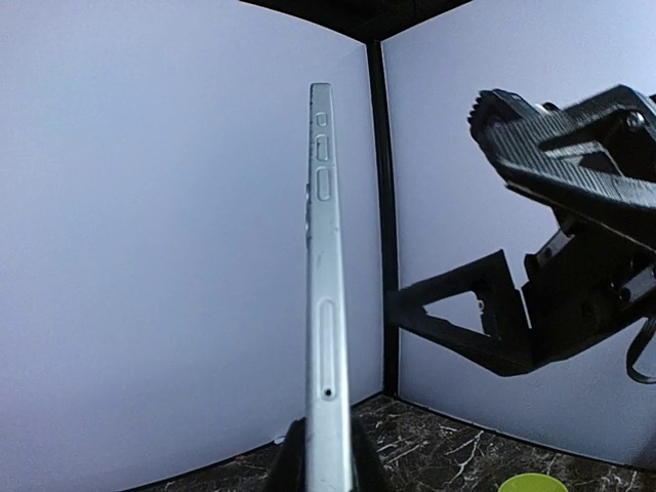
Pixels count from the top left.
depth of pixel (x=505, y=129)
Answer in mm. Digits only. 81
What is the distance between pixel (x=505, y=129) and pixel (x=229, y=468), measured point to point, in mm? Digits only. 696
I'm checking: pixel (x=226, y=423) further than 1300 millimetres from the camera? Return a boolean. false
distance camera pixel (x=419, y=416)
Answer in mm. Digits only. 718
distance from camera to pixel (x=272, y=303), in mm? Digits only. 688
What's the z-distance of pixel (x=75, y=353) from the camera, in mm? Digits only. 453
